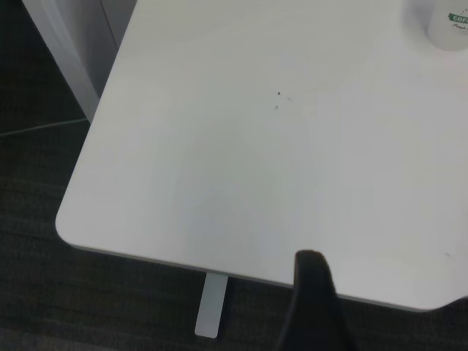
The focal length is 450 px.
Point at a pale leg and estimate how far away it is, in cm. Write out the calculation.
Pixel: (211, 303)
Endpoints: (200, 303), (222, 307)
Apparent size = sqrt((222 - 200)^2 + (307 - 303)^2) = 22 px
Real size ≈ 7.0 cm
Distance = focal length * real size / apparent size = 450 * 7.0 / 22 = 143.2 cm
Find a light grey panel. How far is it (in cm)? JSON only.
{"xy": [77, 52], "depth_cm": 56.3}
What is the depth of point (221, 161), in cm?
52.7
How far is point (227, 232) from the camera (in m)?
0.491
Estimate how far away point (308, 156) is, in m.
0.527
